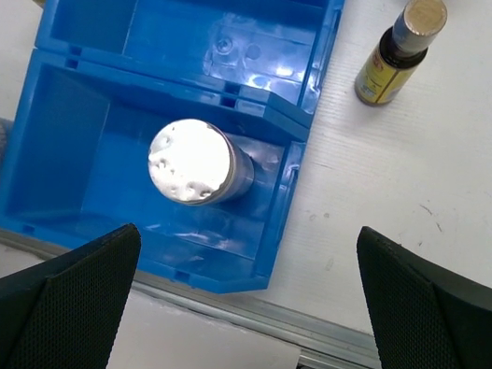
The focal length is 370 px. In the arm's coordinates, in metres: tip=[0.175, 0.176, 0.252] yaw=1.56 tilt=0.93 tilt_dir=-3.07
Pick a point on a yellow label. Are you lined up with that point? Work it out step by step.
Yellow label: pixel (379, 81)
Where the gripper would land if it went straight down: (277, 219)
Offset right in the picture: about 0.089 m
Offset up in the picture: about 0.122 m
Picture right, in the arm's axes = (cos(yaw), sin(yaw)) = (cos(1.56), sin(1.56)) = (0.011, 1.000)
Picture up, in the arm's axes = (-sin(yaw), cos(yaw)) = (-1.000, 0.011)
Move = offset right * picture right + offset up * picture up = 0.089 * (0.011, 1.000) + 0.122 * (-1.000, 0.011) = (-0.121, 0.090) m
New position = tip + move = (0.175, 0.176) + (-0.121, 0.090) = (0.054, 0.266) m
Length of the move = sqrt((-0.121)^2 + 0.090^2) = 0.151 m
Lined up (within 0.02 m)? 0.151 >= 0.02, so no
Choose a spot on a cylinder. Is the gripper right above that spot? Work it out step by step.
Cylinder: pixel (197, 167)
Where the gripper would land if it went straight down: (277, 219)
Offset right in the picture: about -0.047 m
Offset up in the picture: about 0.036 m
Picture right, in the arm's axes = (cos(yaw), sin(yaw)) = (cos(1.56), sin(1.56)) = (0.011, 1.000)
Picture up, in the arm's axes = (-sin(yaw), cos(yaw)) = (-1.000, 0.011)
Move = offset right * picture right + offset up * picture up = -0.047 * (0.011, 1.000) + 0.036 * (-1.000, 0.011) = (-0.037, -0.047) m
New position = tip + move = (0.175, 0.176) + (-0.037, -0.047) = (0.138, 0.129) m
Length of the move = sqrt((-0.037)^2 + (-0.047)^2) = 0.060 m
Lined up (within 0.02 m)? 0.060 >= 0.02, so no
